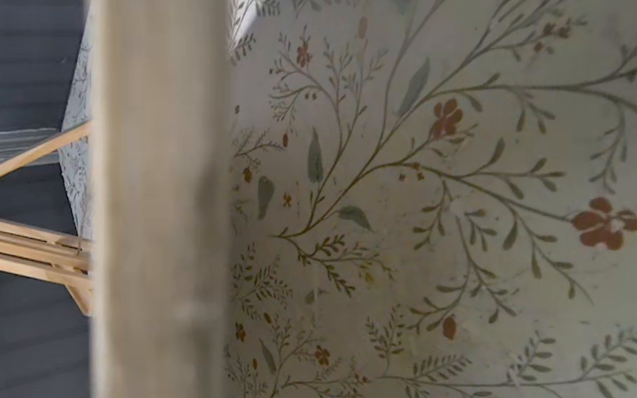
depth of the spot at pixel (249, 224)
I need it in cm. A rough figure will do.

Approximately 39cm.

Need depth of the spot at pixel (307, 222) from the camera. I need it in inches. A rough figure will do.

Around 13in.

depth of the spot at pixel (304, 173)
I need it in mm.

The spot at pixel (304, 173) sits about 340mm away.

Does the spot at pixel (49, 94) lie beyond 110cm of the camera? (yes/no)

No

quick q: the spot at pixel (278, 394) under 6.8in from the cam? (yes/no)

No

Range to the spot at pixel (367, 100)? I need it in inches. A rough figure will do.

Estimated at 12in.

